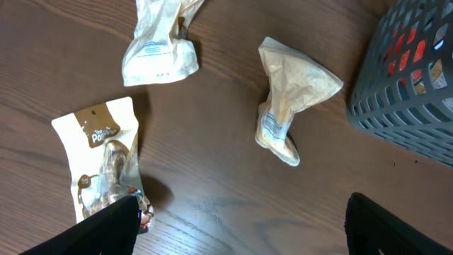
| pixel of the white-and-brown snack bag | column 107, row 166 |
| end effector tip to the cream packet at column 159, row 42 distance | 0.325 metres |
